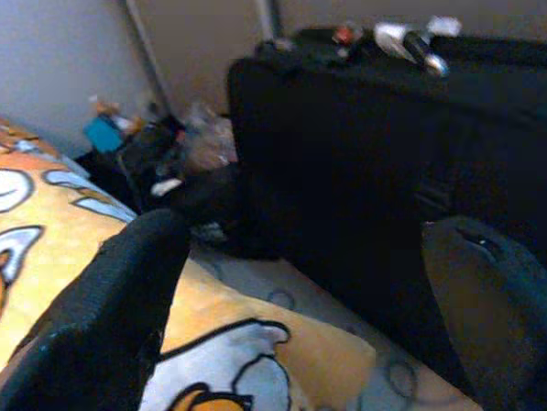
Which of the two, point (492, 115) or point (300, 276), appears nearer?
point (492, 115)

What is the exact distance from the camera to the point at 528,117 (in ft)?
1.26

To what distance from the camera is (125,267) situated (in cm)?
6.9

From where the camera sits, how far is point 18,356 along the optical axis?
5.6cm

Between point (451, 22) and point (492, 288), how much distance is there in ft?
2.14

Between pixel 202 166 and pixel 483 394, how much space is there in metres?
0.97

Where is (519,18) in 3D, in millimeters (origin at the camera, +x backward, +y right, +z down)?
(-587, 391, -296)

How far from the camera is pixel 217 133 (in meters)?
1.00

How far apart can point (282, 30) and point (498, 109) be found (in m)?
0.63

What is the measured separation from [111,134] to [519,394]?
1172mm

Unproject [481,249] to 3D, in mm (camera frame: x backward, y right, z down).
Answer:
(-76, 43, 9)

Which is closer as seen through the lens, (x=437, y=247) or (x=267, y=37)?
(x=437, y=247)

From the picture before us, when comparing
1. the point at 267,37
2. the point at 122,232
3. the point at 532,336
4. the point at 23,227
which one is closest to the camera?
the point at 532,336

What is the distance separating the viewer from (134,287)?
68mm

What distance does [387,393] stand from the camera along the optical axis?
0.76 m

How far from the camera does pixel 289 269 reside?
0.99m

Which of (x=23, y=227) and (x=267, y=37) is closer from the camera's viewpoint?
(x=23, y=227)

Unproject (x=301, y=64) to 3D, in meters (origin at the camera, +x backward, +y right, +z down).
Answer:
(-0.591, 0.045, -0.223)

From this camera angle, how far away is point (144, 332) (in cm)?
7.3

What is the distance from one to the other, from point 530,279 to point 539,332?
0.01m

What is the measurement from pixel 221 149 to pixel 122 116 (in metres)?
0.47

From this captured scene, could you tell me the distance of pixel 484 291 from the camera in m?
0.07

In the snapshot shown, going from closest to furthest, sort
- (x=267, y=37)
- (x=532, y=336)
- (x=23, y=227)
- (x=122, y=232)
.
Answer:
(x=532, y=336) < (x=122, y=232) < (x=23, y=227) < (x=267, y=37)
